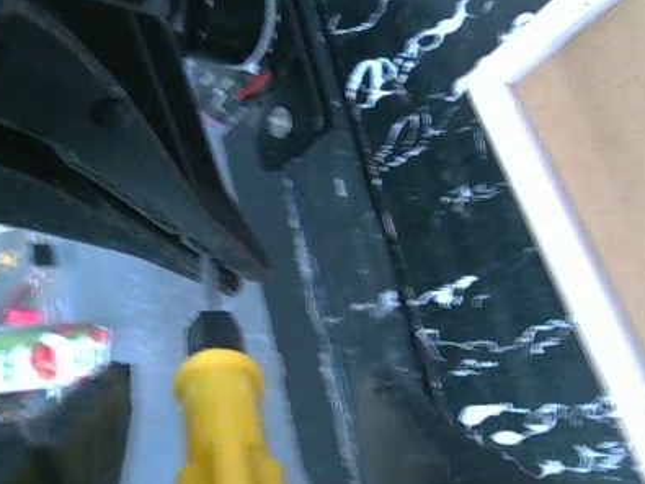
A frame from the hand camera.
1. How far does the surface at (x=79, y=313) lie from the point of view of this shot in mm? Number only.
773
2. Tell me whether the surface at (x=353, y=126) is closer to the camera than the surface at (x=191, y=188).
No.
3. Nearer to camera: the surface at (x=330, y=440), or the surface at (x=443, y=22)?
surface at (x=443, y=22)
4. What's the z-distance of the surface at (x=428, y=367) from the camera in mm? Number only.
388
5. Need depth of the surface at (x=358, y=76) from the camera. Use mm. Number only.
432
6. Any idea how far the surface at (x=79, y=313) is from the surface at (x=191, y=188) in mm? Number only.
650
